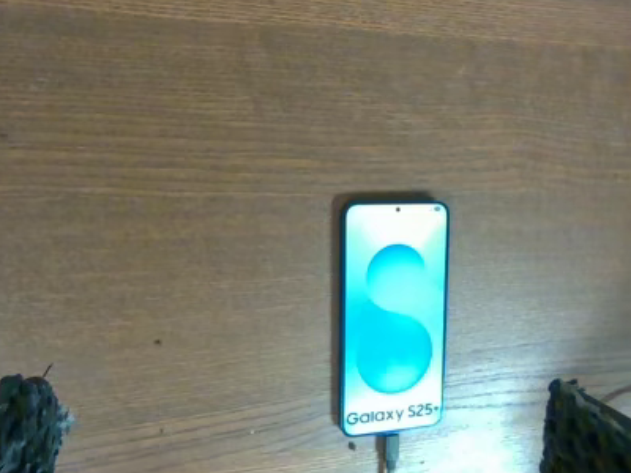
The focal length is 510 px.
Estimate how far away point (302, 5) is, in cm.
31.7
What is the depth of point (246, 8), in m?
0.308
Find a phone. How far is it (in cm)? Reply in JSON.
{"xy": [393, 230], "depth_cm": 33.6}
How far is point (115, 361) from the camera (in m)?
0.304
